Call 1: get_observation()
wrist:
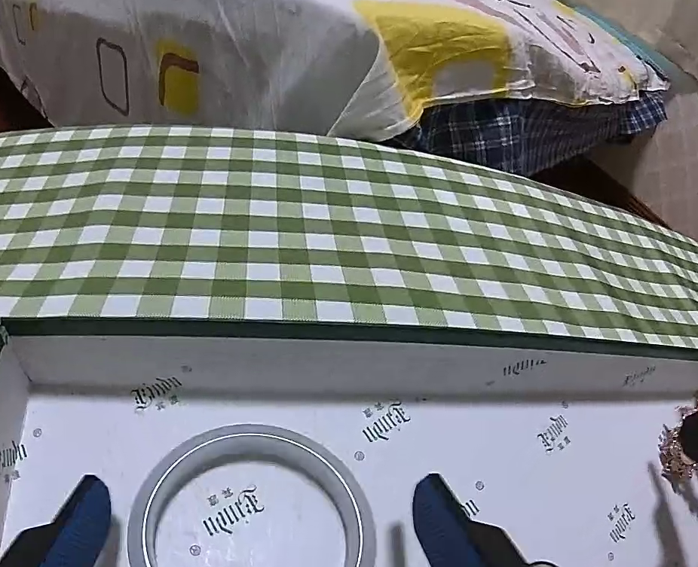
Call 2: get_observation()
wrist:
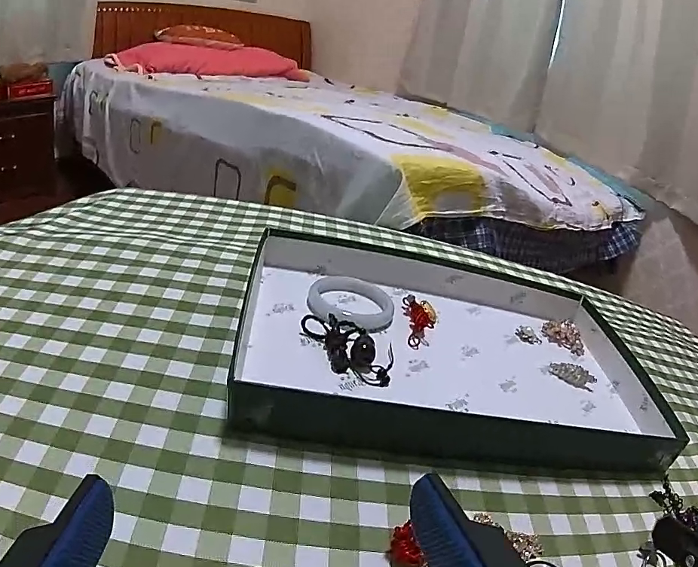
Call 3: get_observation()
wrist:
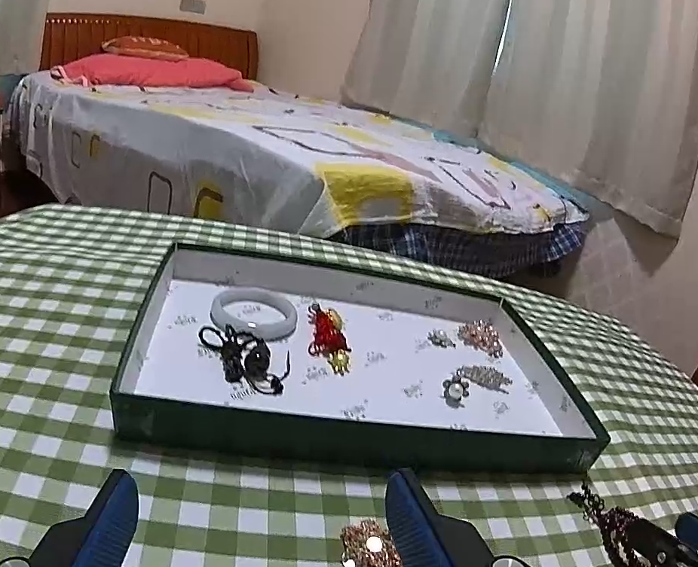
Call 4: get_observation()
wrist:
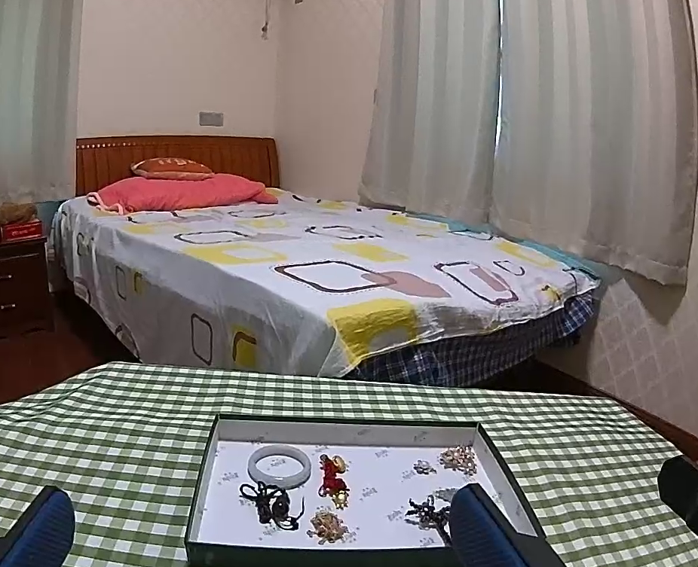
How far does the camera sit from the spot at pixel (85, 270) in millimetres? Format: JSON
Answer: {"estimate_mm": 1730}
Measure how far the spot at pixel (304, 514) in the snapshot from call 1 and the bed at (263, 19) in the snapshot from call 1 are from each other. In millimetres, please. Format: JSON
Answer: {"estimate_mm": 368}
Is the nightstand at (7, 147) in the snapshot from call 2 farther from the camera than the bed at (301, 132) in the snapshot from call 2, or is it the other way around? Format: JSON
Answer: {"estimate": "nightstand"}
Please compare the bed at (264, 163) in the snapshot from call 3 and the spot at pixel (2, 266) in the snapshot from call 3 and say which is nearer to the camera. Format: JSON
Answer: {"estimate": "spot at pixel (2, 266) in the snapshot from call 3"}
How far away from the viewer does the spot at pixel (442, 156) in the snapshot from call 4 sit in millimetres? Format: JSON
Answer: {"estimate_mm": 2118}
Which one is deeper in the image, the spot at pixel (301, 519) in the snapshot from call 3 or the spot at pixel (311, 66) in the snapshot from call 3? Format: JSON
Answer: {"estimate": "spot at pixel (311, 66) in the snapshot from call 3"}
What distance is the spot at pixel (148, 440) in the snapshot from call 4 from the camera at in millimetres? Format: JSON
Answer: {"estimate_mm": 489}
